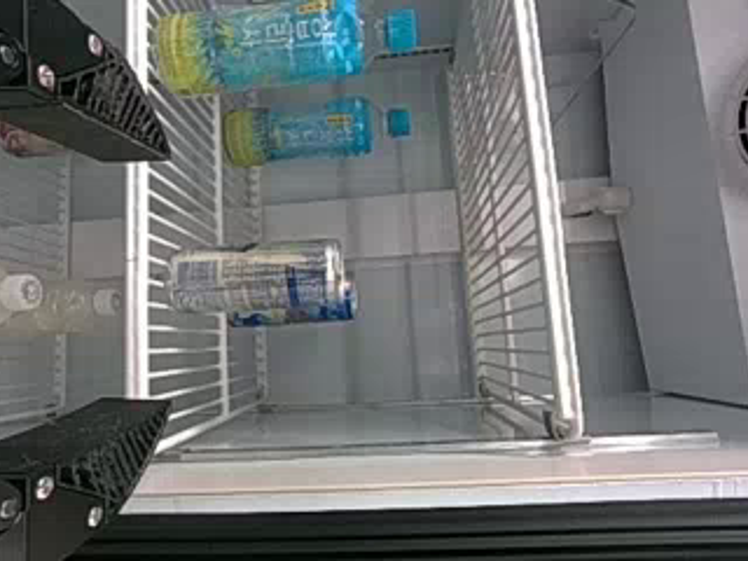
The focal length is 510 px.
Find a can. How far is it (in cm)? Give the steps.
Pixel: (284, 274)
Edges: (168, 284), (341, 271)
Span in pixels = √((341 - 168)² + (284 - 271)²) = 173 px
Actual span ≈ 13.4 cm
Distance from the camera = focal length · actual span / span in pixels = 510 · 13.4 / 173 = 39.5 cm
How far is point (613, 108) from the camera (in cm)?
63.0
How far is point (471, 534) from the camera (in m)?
0.224
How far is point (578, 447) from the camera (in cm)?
32.5
